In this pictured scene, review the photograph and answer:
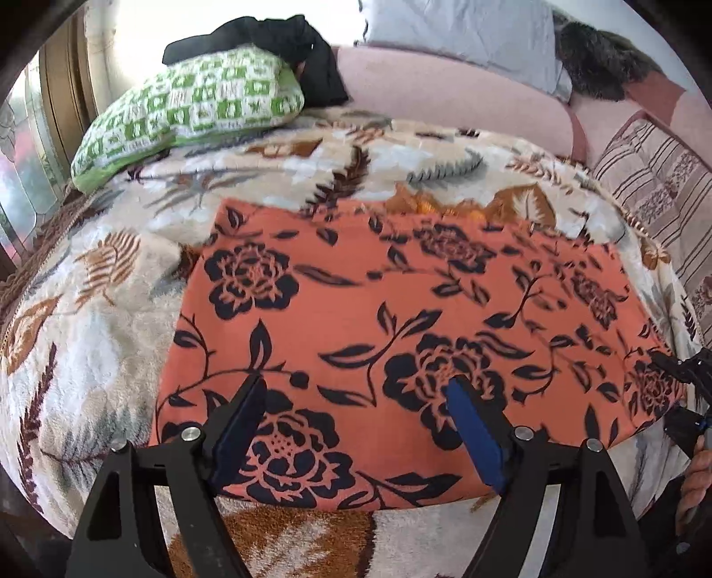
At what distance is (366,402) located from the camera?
13.5 cm

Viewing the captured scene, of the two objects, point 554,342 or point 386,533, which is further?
point 554,342

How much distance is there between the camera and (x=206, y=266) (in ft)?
0.61

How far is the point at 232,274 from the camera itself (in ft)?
0.61

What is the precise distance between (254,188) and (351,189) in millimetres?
124

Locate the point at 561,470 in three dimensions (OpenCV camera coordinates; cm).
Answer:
(6.1, 4.8, 5.2)

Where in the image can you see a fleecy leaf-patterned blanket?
(89, 355)

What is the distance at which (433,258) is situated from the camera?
0.21 m

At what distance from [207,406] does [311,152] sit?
1.217ft

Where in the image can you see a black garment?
[276, 40]

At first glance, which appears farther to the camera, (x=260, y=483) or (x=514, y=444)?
(x=260, y=483)

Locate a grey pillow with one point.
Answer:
[467, 26]

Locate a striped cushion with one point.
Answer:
(658,187)

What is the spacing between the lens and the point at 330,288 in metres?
0.18

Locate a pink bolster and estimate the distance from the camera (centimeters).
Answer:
[445,89], 42.7 centimeters

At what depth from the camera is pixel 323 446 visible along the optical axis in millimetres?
119

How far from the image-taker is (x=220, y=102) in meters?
0.32

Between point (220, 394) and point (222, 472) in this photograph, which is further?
point (220, 394)

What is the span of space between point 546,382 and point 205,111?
559mm

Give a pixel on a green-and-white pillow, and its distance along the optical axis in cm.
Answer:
[192,102], 30.0 cm

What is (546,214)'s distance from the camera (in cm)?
33.3

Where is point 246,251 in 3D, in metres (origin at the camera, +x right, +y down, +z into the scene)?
(-0.086, -0.043, 0.203)

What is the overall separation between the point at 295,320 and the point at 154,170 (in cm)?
42.6
